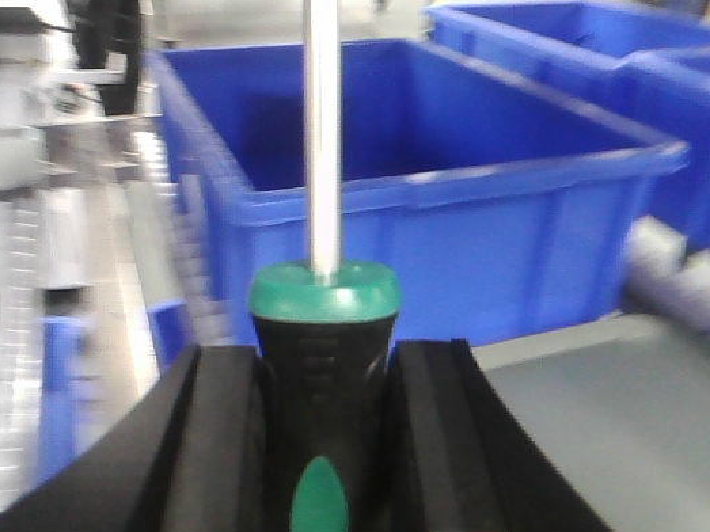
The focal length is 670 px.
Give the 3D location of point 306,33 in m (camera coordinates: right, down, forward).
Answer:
(-0.009, -0.041, 0.115)

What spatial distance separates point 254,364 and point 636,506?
0.392 meters

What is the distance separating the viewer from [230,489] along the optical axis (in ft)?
0.279

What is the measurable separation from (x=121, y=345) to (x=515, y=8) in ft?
3.086

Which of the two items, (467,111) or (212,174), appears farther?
(467,111)

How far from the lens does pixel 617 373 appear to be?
0.541 meters

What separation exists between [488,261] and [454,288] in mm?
32

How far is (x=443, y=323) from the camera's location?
523 millimetres

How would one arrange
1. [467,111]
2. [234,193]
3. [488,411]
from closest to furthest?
[488,411] → [234,193] → [467,111]

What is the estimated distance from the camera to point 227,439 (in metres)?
0.094

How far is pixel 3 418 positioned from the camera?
479mm

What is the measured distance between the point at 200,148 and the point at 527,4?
89.2 centimetres

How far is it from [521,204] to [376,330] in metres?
0.401

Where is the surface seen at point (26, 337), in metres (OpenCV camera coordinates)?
(-0.280, 0.061, 0.570)

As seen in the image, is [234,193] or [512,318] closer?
[234,193]

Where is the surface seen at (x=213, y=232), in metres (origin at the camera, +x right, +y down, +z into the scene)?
(-0.111, -0.026, 0.524)

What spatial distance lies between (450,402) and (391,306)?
0.063ft

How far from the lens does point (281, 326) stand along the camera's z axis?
0.106 metres

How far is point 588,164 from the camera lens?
47.9 cm

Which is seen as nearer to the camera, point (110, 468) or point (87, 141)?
point (110, 468)

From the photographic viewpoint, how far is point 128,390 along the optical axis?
1.576 feet

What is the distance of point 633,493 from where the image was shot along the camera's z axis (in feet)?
1.442

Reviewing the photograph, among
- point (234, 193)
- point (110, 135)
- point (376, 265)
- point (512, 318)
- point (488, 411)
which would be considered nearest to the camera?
point (488, 411)
